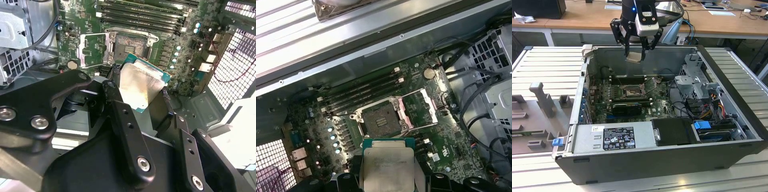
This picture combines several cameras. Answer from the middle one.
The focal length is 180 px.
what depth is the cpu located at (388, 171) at 15.6 cm
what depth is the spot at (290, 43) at 36.9 cm
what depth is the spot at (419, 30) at 19.7 cm
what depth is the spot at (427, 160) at 32.3 cm
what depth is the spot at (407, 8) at 37.3 cm
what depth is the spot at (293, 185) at 28.4 cm
